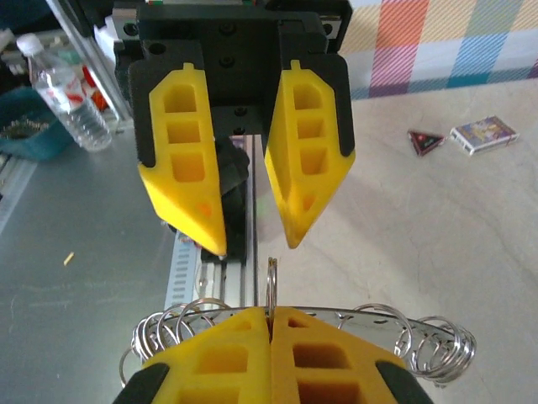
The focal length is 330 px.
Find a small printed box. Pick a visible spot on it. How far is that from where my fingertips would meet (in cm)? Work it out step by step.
Where the fingertips would meet: pixel (270, 327), depth ≈ 9.3 cm
Small printed box: pixel (488, 134), depth ≈ 56.7 cm
Forward = object depth − fingertip depth = 56.7 − 9.3 = 47.4 cm
Right of the fingertips ≈ 38.6 cm
Down from the fingertips ≈ -15.4 cm
Distance = √(forward² + right² + down²) = √(47.4² + 38.6² + (-15.4)²) = 63.0 cm
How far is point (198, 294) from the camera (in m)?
0.475
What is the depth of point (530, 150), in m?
0.560
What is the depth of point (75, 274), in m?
0.519
